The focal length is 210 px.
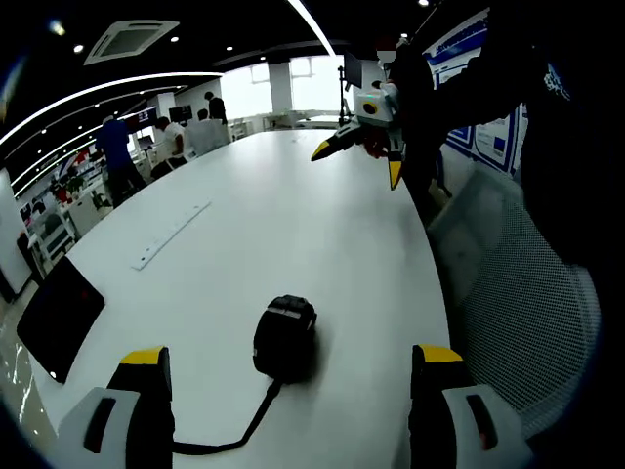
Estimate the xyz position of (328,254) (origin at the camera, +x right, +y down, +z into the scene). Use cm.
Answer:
(4.6, 0.7, 36.2)

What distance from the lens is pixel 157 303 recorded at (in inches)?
11.31

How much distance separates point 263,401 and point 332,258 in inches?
9.75

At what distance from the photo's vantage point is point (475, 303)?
228 mm

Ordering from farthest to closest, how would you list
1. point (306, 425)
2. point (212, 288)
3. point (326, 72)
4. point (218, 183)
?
1. point (326, 72)
2. point (218, 183)
3. point (212, 288)
4. point (306, 425)

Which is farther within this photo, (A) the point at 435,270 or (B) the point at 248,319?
(A) the point at 435,270

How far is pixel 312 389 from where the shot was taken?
0.19 meters

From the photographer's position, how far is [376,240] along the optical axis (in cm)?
38.4

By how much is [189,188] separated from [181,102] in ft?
22.12

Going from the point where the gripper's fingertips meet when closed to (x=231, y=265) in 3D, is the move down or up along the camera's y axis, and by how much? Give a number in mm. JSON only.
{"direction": "up", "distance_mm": 33}

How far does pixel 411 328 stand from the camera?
239 millimetres

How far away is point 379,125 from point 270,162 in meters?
0.63

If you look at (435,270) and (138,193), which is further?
(138,193)

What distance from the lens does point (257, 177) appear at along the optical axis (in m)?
0.70

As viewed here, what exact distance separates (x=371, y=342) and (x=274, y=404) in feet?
0.45

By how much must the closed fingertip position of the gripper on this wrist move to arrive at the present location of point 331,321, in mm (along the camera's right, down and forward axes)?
(35, 35, 146)

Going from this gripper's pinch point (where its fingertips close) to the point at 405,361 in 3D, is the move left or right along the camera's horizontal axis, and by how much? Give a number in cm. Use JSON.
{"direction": "right", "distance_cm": 12.3}

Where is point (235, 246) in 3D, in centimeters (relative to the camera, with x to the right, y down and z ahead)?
(-12.9, -0.8, 39.3)

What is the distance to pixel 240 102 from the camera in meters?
4.50

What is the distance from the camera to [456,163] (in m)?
1.80

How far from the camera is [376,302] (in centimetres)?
27.8

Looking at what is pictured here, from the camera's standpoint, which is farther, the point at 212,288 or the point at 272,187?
the point at 272,187

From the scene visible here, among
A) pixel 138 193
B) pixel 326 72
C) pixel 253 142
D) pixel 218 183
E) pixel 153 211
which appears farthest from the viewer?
pixel 326 72

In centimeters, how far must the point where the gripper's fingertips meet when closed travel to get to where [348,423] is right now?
13.6

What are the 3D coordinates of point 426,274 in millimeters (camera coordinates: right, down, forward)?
(211, 40, 310)

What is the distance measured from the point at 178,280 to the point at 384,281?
13.89 inches

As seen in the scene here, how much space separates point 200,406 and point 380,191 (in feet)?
2.06
